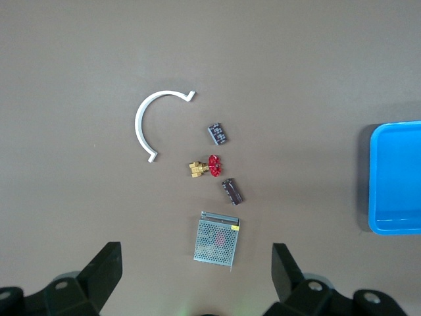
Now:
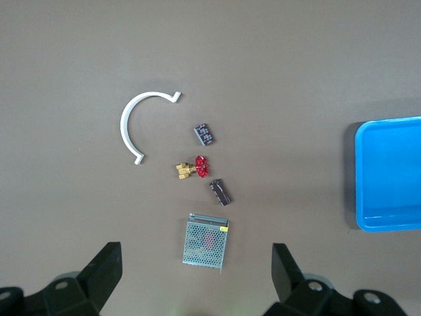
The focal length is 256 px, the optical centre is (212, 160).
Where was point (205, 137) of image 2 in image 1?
[219, 136]
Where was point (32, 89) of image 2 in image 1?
[49, 86]
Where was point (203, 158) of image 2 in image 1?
[216, 157]
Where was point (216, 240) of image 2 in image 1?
[227, 239]
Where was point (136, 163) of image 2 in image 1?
[150, 161]
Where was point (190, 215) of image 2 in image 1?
[202, 213]
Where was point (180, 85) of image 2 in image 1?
[195, 84]
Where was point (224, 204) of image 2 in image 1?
[236, 203]
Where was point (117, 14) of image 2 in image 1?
[133, 12]
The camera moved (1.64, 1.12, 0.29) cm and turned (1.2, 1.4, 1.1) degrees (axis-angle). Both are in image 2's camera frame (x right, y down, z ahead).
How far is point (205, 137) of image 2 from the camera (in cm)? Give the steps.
Same point in image 1: (219, 136)
Lens distortion: small
With the camera's turn undone = (219, 136) rotated by (-1.2, -1.4, -1.1) degrees = (212, 141)
Disparity in x = 212 - 205 = 7 px, too small to triangulate
Depth ≈ 59.2 cm
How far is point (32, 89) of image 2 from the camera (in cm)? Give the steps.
Same point in image 1: (49, 86)
Lens distortion: small
With the camera's turn undone = (49, 86) rotated by (-1.2, -1.4, -1.1) degrees = (40, 94)
Disparity in x = 40 - 32 = 8 px, too small to triangulate
Depth ≈ 61.8 cm
